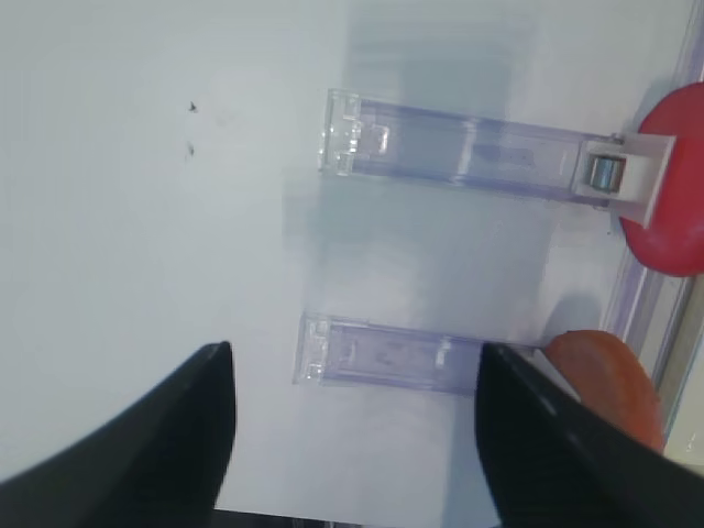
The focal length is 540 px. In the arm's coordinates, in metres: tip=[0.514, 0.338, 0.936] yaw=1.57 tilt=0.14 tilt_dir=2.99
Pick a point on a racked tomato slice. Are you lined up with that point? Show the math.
Racked tomato slice: pixel (677, 187)
Going straight down, the gripper lands at: (345, 222)
Gap right in the picture ≈ 0.132 m
Gap up in the picture ≈ 0.023 m
Picture right, in the arm's axes = (cos(yaw), sin(yaw)) = (cos(1.57), sin(1.57)) = (0.001, 1.000)
Picture up, in the arm's axes = (-sin(yaw), cos(yaw)) = (-1.000, 0.001)
Move = gap right · picture right + gap up · picture up = 0.132 · (0.001, 1.000) + 0.023 · (-1.000, 0.001) = (-0.023, 0.132) m
New position = tip + move = (0.514, 0.338) + (-0.023, 0.132) = (0.491, 0.470) m
Length of the move = √((-0.023)² + 0.132²) = 0.134 m
Lined up (within 0.02 m)? 0.134 ≥ 0.02, so no
